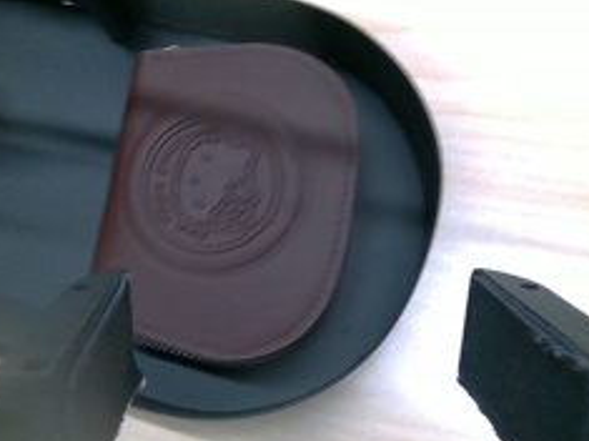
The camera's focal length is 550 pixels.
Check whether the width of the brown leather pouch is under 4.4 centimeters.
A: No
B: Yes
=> A: No
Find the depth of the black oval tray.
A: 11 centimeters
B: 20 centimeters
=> B: 20 centimeters
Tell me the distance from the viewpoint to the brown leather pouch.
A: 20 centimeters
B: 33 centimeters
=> A: 20 centimeters
